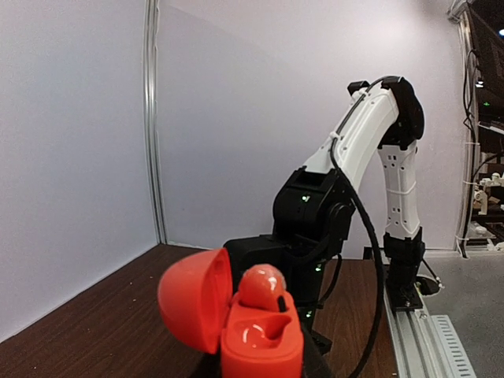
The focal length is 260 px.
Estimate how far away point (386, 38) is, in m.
0.607
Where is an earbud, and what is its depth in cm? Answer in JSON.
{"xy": [261, 287], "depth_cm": 7.6}
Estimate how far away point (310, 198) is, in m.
0.269
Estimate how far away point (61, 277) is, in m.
0.511
